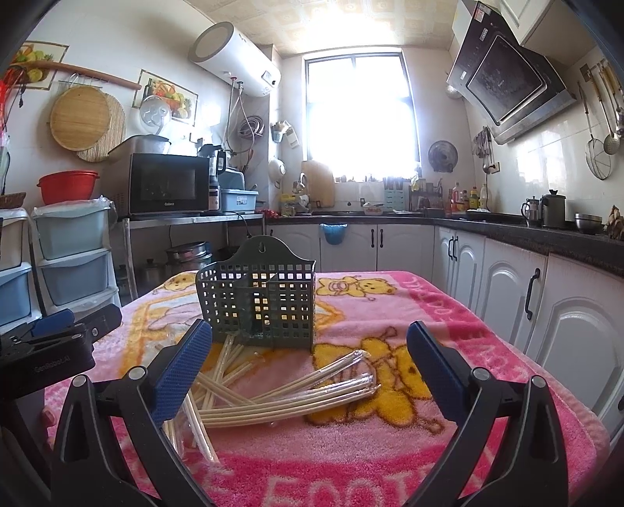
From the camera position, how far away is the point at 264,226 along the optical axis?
5.854 feet

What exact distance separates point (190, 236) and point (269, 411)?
5.163 ft

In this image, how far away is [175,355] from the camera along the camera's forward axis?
7.6cm

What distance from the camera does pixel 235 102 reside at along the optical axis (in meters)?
1.647

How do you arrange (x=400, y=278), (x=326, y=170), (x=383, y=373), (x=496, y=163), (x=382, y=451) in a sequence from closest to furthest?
(x=382, y=451) → (x=383, y=373) → (x=400, y=278) → (x=496, y=163) → (x=326, y=170)

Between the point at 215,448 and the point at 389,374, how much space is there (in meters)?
0.216

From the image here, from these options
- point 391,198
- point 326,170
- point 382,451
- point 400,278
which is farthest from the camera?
point 326,170

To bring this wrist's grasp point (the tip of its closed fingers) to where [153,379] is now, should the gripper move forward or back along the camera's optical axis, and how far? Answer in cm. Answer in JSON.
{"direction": "back", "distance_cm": 6.8}

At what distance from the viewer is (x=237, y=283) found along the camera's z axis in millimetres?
329

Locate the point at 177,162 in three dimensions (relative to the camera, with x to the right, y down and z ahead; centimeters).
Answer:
(-58.1, -41.3, 88.1)

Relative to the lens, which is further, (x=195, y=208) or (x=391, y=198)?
(x=391, y=198)

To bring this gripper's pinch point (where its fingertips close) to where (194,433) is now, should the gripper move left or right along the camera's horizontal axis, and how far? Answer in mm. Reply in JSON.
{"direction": "left", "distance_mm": 102}

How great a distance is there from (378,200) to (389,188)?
6.23 inches

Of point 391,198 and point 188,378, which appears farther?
point 391,198

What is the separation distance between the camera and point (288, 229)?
1.782m

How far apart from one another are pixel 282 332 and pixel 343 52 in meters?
2.952

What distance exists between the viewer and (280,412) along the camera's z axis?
7.66 inches

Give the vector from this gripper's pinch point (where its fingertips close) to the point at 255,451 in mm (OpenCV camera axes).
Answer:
(-48, 133, 23)

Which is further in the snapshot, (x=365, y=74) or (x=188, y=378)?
(x=365, y=74)

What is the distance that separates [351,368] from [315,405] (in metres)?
0.095

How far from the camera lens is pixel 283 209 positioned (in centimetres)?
223.3

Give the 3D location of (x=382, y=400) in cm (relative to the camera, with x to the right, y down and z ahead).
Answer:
(7.9, 15.6, 21.7)

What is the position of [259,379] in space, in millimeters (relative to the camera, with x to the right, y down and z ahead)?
(-62, 151, 263)

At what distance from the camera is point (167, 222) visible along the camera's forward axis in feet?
2.949

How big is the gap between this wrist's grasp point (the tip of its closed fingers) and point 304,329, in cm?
20.9

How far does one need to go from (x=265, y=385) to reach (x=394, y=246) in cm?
149.0

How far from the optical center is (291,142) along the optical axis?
7.196 feet
